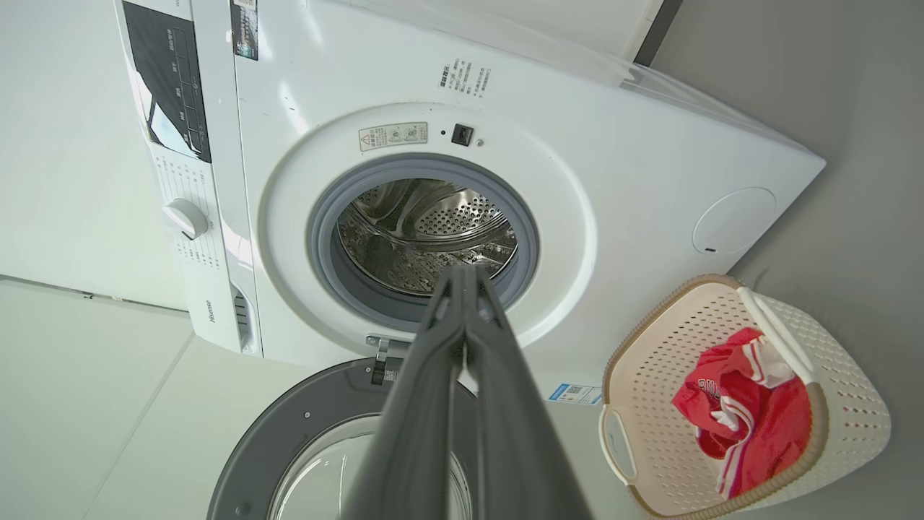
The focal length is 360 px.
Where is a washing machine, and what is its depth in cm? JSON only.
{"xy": [393, 139], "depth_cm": 41.5}
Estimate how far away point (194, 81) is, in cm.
35.6
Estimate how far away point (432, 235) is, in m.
0.942
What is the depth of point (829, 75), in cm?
46.4
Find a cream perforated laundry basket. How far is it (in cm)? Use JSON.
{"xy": [659, 463], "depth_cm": 51.0}
